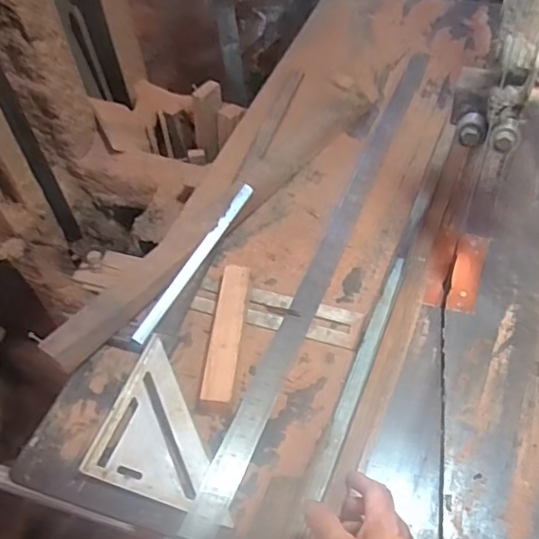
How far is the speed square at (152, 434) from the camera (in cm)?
66.3
